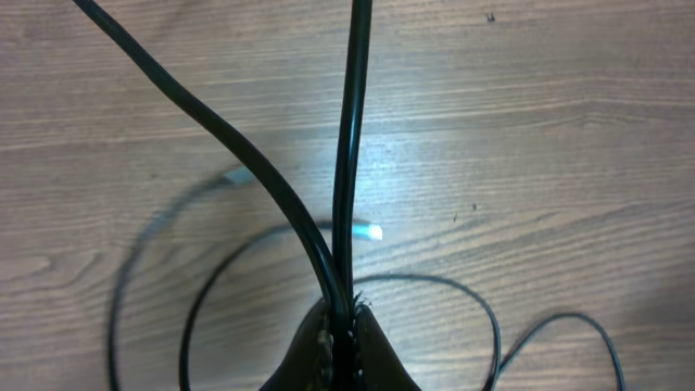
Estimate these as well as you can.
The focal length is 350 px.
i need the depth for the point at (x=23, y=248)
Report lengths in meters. 0.279
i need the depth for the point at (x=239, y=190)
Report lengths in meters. 0.298
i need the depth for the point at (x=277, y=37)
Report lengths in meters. 0.299
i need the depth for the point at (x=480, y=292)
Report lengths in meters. 0.325
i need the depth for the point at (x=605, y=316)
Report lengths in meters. 0.340
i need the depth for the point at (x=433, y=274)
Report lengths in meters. 0.319
